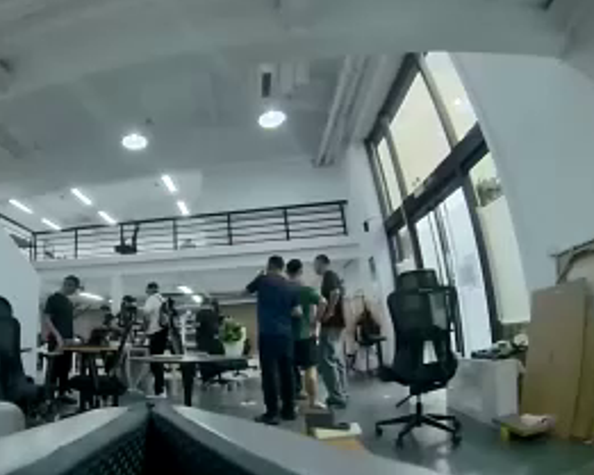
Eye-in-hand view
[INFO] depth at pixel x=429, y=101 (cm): 488.8
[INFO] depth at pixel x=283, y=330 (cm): 337.1
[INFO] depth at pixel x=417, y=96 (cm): 514.0
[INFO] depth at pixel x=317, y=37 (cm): 190.1
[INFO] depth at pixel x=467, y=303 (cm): 441.1
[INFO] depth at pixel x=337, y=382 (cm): 382.2
